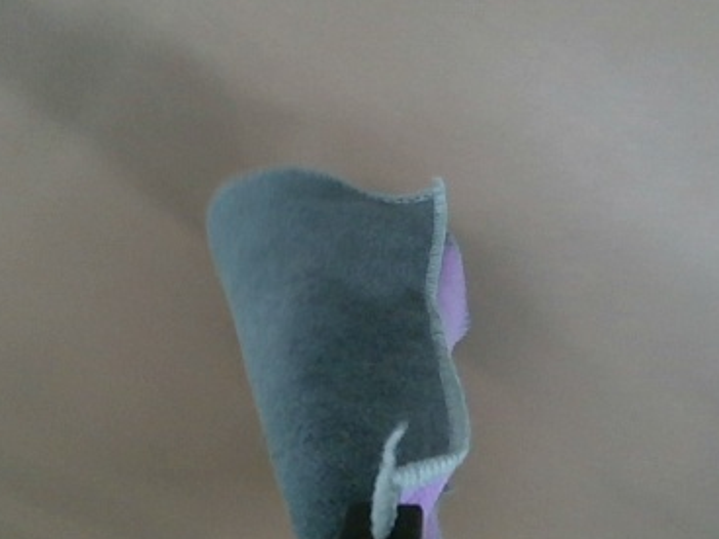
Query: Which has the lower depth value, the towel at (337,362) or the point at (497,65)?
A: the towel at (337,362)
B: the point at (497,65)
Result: A
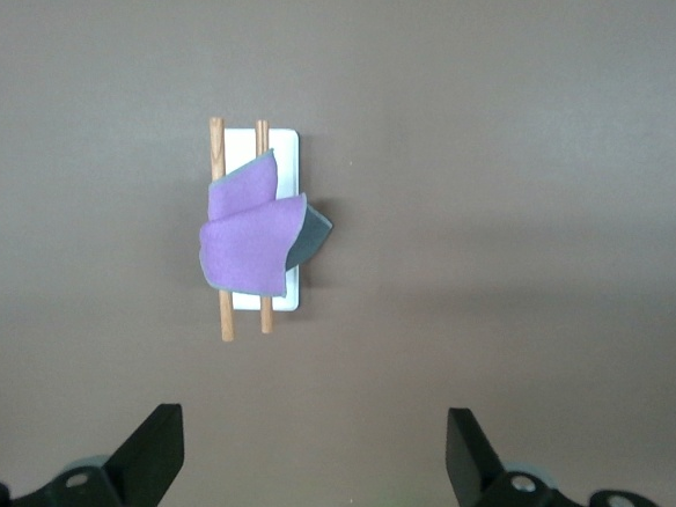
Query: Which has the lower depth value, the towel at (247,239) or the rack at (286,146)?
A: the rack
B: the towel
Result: B
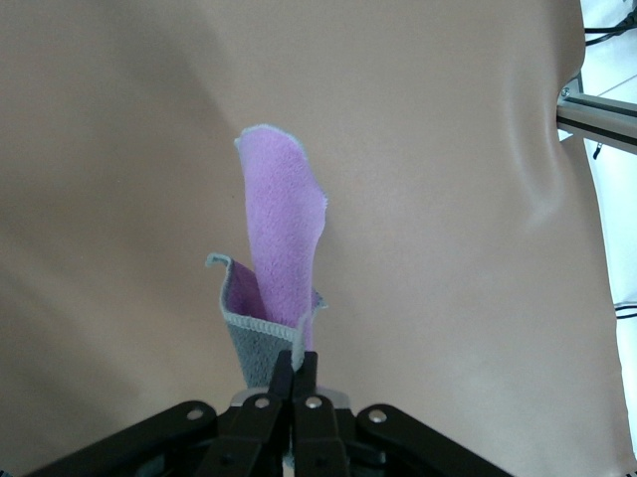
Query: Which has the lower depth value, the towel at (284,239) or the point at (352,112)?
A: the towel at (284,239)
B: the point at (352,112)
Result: A
